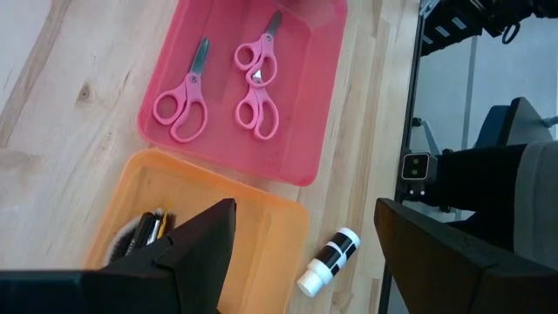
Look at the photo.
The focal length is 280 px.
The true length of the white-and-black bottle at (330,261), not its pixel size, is 4.0 inches.
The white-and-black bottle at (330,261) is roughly 1.3 inches across.
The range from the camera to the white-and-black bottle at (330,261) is 14.0 inches.
